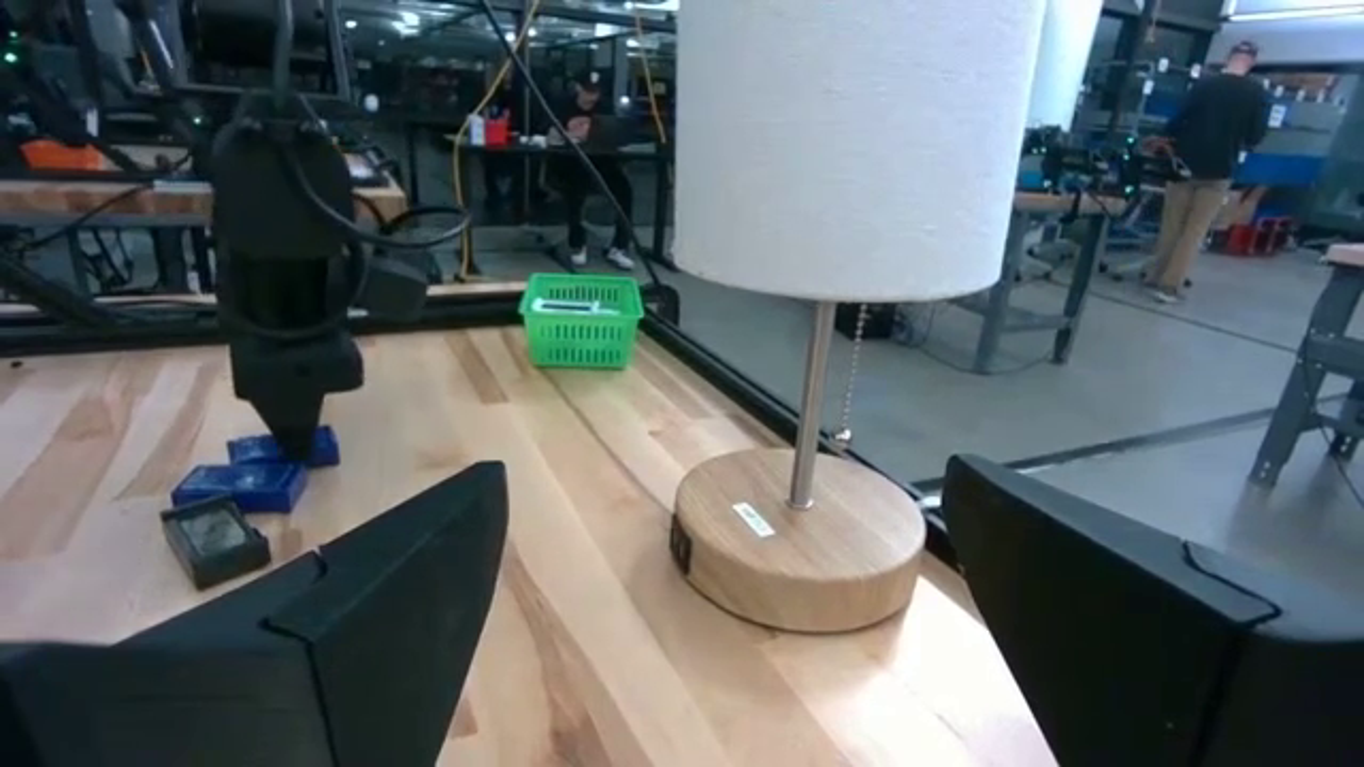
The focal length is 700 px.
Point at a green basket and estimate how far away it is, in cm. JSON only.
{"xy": [576, 339], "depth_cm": 64.2}
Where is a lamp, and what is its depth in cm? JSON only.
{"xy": [855, 107], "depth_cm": 25.1}
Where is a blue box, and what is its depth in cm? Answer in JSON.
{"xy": [263, 486], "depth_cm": 39.9}
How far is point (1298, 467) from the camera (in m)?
2.56
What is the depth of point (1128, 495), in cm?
230.2
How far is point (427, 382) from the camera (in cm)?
60.2
